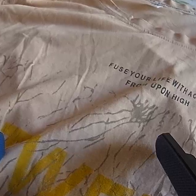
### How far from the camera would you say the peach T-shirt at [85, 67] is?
approx. 163 millimeters

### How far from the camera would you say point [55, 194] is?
approx. 100 millimeters

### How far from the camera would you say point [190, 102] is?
approx. 140 millimeters

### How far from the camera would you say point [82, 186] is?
approx. 107 millimeters

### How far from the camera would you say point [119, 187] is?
approx. 107 millimeters

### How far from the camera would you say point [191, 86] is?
approx. 149 millimeters

